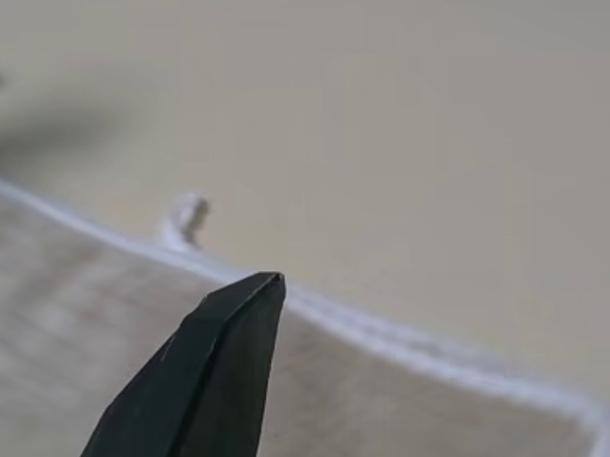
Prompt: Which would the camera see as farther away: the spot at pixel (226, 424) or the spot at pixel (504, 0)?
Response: spot at pixel (504, 0)

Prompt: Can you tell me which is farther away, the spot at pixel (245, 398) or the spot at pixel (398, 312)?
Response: spot at pixel (398, 312)

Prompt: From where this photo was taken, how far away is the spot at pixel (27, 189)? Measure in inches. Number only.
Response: 16.4

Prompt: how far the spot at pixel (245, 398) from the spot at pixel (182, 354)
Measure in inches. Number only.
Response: 0.6

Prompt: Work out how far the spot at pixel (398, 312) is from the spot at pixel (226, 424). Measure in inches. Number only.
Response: 7.5

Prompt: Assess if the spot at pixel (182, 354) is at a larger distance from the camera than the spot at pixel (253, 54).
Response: No.

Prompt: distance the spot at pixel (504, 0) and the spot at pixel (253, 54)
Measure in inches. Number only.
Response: 7.8

